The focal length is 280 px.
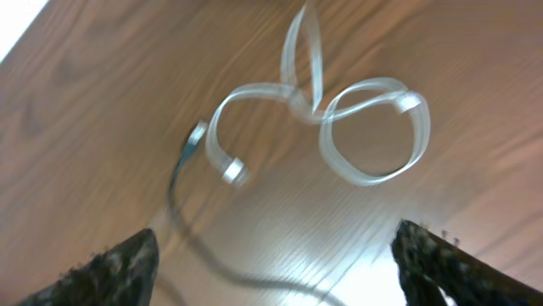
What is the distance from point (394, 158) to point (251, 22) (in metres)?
0.226

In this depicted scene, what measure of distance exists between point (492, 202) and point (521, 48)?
0.165 meters

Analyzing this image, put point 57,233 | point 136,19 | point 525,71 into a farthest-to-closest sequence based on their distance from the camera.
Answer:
point 57,233 → point 136,19 → point 525,71

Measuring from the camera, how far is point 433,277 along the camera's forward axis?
70mm

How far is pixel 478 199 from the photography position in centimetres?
30.2

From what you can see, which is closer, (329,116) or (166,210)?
(329,116)

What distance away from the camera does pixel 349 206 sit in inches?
12.68

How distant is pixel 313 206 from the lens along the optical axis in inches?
12.91

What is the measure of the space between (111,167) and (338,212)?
0.974 ft

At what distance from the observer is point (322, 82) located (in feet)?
1.028

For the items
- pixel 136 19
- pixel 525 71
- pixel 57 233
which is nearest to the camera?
pixel 525 71

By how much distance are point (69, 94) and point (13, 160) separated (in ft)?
0.424

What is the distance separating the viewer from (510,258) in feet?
0.994

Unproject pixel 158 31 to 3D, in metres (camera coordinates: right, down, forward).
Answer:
(-0.136, -0.148, 0.336)

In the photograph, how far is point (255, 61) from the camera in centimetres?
32.2

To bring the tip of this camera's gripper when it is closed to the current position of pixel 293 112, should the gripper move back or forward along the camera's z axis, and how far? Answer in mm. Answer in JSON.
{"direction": "forward", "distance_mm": 227}

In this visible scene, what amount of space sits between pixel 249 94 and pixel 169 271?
0.833 feet

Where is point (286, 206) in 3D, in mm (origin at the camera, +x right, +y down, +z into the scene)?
(21, 66, 333)

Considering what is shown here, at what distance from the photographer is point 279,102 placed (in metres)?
0.323

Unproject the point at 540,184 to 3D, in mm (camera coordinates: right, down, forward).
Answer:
(290, 34, 292)

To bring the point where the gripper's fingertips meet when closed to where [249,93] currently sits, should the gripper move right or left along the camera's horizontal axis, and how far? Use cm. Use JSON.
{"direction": "left", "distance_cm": 2.2}

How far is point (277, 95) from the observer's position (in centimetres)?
32.2

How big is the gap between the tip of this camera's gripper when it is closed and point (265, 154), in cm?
23.8

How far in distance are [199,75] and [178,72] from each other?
2.7cm

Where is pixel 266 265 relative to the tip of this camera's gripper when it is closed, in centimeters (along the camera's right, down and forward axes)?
(-0.2, 10.7, 24.8)

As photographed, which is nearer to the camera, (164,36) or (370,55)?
(370,55)

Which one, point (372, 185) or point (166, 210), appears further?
point (166, 210)
